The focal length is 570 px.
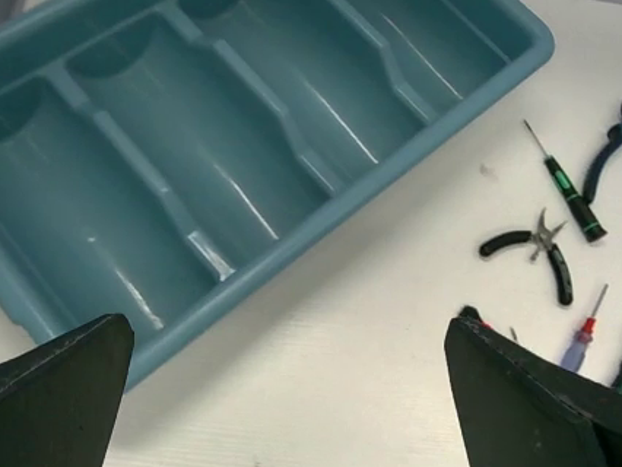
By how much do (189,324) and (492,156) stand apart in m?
0.360

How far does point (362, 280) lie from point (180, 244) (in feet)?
0.538

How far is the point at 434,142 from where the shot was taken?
0.468 m

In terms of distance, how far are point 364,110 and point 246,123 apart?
119 millimetres

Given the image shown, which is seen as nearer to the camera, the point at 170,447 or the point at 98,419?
the point at 98,419

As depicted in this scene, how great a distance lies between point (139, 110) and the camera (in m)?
0.531

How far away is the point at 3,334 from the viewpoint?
1.494 feet

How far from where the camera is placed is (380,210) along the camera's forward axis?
0.543 m

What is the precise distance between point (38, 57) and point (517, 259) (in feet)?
1.515

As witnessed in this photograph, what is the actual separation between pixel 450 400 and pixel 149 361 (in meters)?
0.258

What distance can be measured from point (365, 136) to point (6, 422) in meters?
0.492

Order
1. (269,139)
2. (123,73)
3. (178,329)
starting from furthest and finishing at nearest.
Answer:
1. (123,73)
2. (269,139)
3. (178,329)

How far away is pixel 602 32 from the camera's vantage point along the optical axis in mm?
667

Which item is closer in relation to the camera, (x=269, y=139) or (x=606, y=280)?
(x=269, y=139)

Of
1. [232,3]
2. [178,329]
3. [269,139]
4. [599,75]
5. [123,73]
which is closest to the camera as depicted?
[178,329]

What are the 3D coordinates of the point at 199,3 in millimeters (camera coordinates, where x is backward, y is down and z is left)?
(-559, -221, 108)

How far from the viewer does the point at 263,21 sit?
1.928 feet

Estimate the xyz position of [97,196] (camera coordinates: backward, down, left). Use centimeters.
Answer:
(-49.2, -3.2, 18.4)

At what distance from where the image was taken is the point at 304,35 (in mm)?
576

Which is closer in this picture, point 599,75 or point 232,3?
point 232,3

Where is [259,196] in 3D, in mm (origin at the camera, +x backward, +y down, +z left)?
(-514, -33, 46)

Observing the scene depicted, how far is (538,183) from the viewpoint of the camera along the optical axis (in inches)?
22.72

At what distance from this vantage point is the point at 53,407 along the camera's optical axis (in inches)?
4.10
